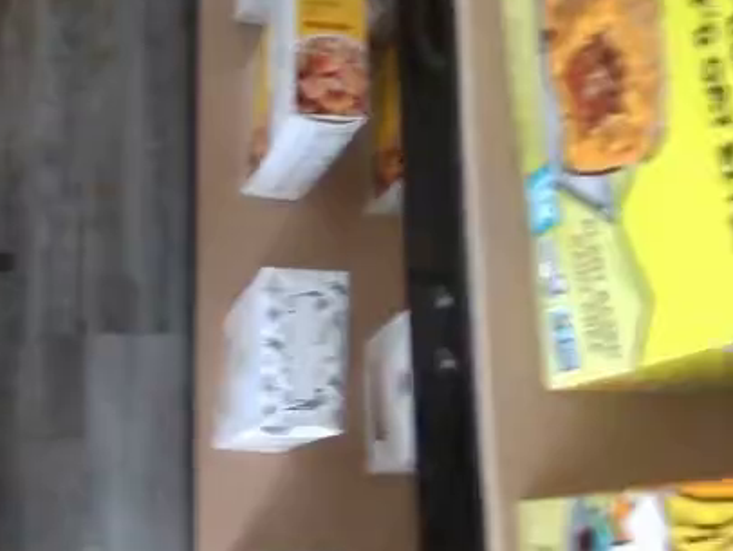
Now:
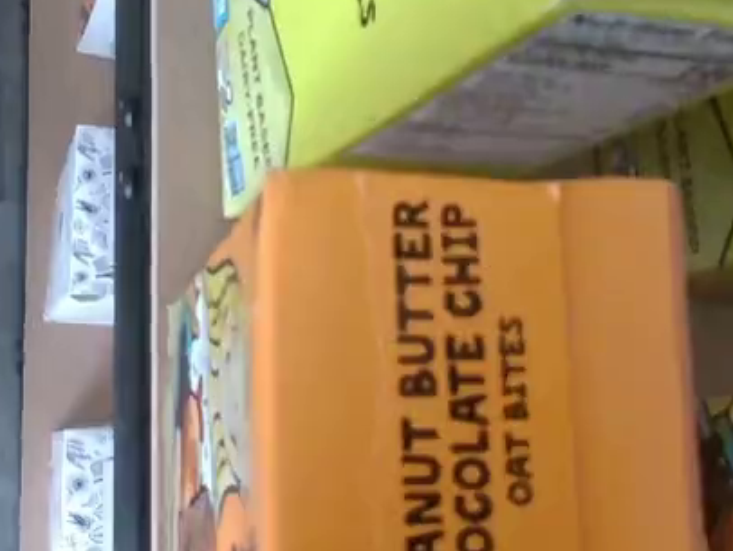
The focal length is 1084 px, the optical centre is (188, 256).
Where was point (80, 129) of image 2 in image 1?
[266, 271]
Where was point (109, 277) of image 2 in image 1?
[294, 411]
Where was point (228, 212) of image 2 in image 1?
[555, 384]
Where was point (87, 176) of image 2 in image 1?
[272, 314]
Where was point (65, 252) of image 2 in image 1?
[251, 385]
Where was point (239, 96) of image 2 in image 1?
[573, 289]
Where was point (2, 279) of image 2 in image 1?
[169, 408]
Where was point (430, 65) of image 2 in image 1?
out of view
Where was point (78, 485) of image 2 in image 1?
out of view
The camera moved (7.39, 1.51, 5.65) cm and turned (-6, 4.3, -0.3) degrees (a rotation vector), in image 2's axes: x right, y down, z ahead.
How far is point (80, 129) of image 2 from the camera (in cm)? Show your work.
Match in image 1: (266, 271)
Lens distortion: small
Corrected for the turn = (266, 271) rotated by (6, -4.3, 0.3) degrees = (185, 157)
Parallax in x = 185 - 80 = 105 px
Pixels from centre = 185 - 188 = -3 px
Depth = (focal length · move right - pixels from centre · move ahead) / parallax = (1084 · 7.39 - (-3) · 5.65) / 105 = (8010.76 - (-16.95)) / 105 = 8027.71 / 105 = 76.5 cm
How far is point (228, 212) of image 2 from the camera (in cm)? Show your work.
Match in image 1: (555, 384)
Lens distortion: small
Corrected for the turn = (555, 384) rotated by (6, -4.3, 0.3) degrees = (464, 270)
Parallax in x = 464 - 228 = 236 px
Pixels from centre = 464 - 188 = 276 px
Depth = (focal length · move right - pixels from centre · move ahead) / parallax = (1084 · 7.39 - 276 · 5.65) / 236 = (8010.76 - 1559.4) / 236 = 6451.36 / 236 = 27.3 cm
